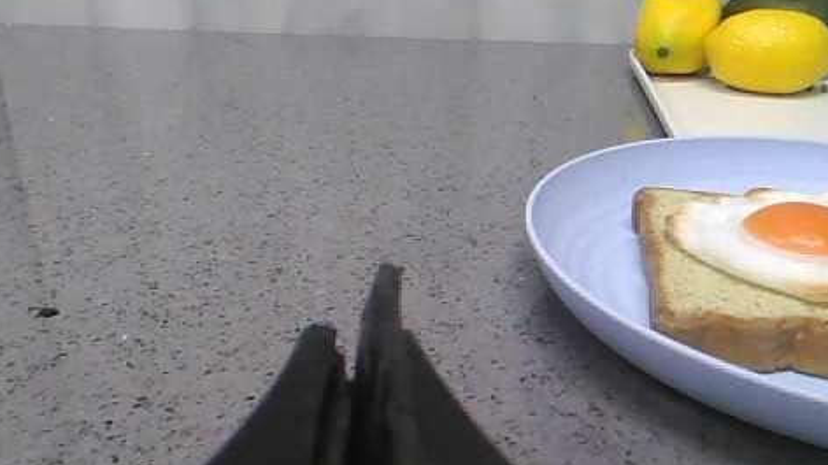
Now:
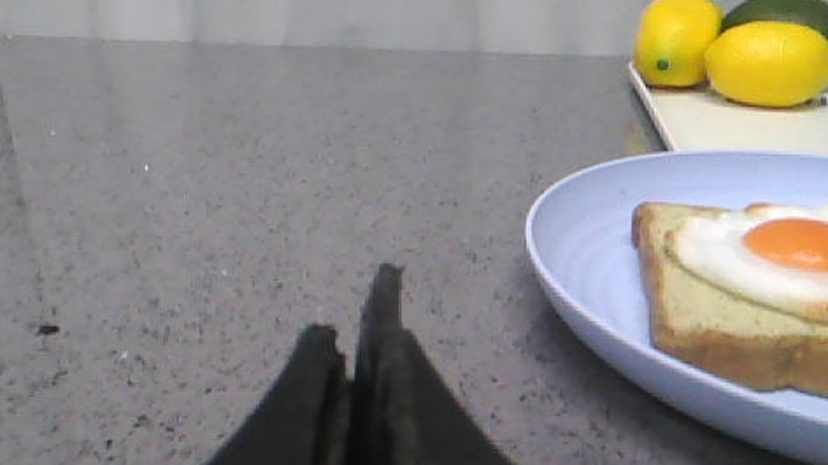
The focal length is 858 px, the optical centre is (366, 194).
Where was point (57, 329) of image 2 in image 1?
[56, 312]
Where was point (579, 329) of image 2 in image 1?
[579, 310]
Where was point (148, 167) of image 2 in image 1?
[147, 153]
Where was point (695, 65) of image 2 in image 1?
[696, 52]
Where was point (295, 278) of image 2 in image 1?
[295, 262]
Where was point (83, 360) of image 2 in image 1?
[82, 342]
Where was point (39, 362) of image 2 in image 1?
[39, 344]
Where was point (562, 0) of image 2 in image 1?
out of view
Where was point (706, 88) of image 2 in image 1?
[707, 75]
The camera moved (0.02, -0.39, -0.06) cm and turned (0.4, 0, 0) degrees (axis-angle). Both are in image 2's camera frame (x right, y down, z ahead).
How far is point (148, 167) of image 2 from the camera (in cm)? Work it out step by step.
In image 1: (147, 153)
Lens distortion: small
With the camera's turn undone = (147, 153) rotated by (-0.4, 0, 0) degrees = (147, 159)
Shift in y = 159 - 167 = -8 px, too small to triangulate
Depth ≈ 49.4 cm
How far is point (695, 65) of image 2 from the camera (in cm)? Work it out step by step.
In image 1: (696, 52)
Lens distortion: small
With the camera's turn undone = (696, 52) rotated by (-0.4, 0, 0) degrees = (696, 58)
Shift in y = 58 - 65 = -7 px, too small to triangulate
Depth ≈ 60.8 cm
